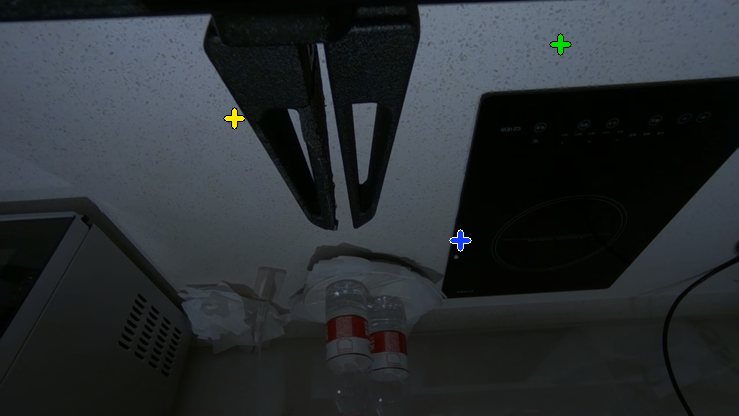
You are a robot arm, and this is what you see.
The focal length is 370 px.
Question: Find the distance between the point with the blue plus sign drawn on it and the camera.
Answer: Approximately 562 mm

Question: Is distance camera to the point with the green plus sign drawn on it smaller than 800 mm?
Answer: Yes

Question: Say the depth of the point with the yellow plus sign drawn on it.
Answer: Approximately 386 mm

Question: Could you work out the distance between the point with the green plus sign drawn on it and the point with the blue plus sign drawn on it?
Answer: Approximately 303 mm

